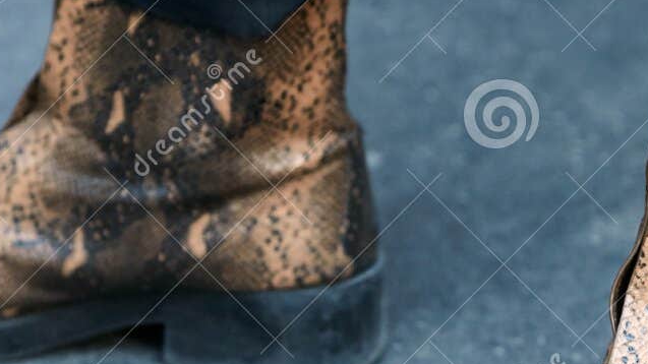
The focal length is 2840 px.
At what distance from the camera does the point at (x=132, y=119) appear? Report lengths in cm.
115.4 centimetres or so.
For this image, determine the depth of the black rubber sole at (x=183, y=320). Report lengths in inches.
Around 47.1 inches.
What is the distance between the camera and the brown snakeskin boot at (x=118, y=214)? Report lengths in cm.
About 117.1 centimetres.
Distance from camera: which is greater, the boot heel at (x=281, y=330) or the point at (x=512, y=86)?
Farther: the point at (x=512, y=86)
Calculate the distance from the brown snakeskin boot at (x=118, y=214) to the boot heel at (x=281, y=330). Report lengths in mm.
~84 millimetres
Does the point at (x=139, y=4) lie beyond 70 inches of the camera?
No
